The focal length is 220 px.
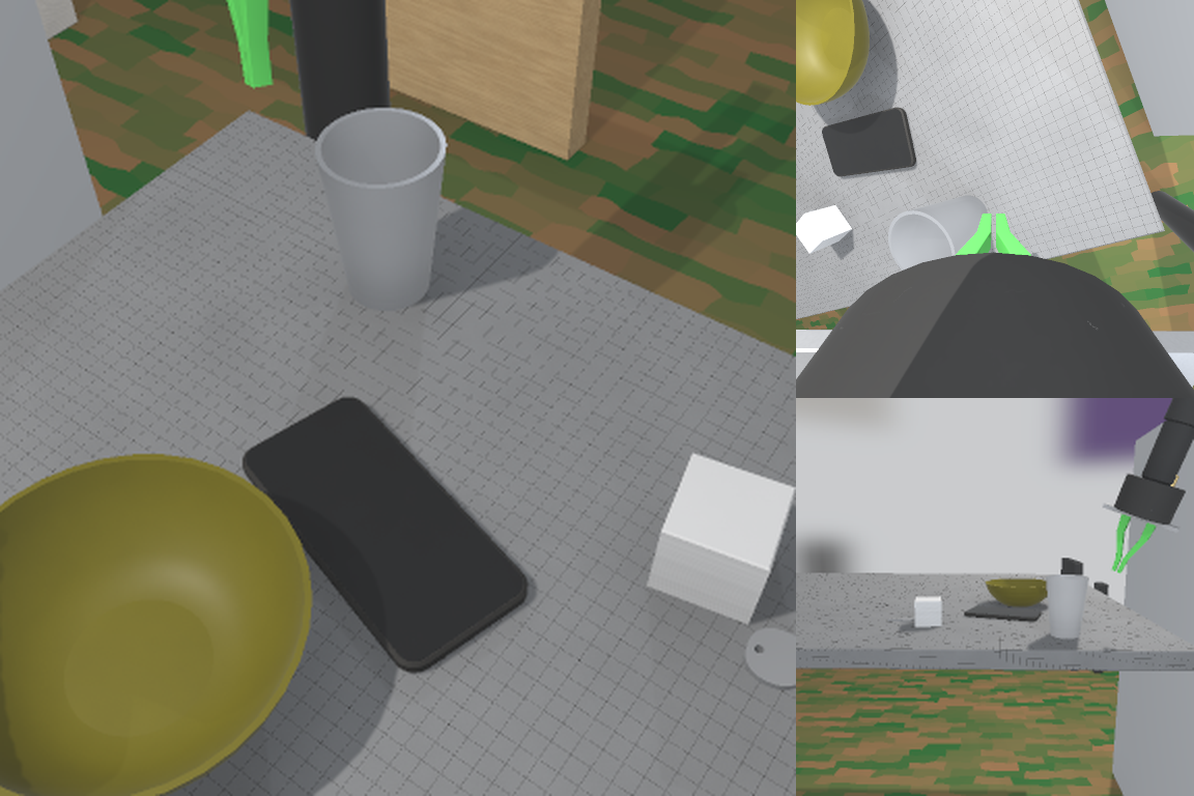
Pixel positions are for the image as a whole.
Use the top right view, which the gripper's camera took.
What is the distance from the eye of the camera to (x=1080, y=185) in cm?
21.9

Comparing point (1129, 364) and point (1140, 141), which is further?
point (1140, 141)

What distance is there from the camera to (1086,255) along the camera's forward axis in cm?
114.7

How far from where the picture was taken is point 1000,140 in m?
0.235

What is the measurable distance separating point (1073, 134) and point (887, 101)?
0.221m

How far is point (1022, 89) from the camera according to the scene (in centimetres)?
21.5

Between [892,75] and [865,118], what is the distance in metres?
0.063

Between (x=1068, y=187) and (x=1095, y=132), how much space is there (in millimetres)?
55

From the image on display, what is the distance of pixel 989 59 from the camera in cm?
21.9

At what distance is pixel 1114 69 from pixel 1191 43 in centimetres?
49.6

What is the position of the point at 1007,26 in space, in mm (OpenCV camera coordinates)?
(12, -160, 206)

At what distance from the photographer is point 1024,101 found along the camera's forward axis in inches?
8.54

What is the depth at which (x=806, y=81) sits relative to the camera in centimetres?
27.6

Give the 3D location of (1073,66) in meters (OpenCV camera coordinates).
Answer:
(0.069, -0.117, 0.196)

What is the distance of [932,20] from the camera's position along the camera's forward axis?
22.8 cm
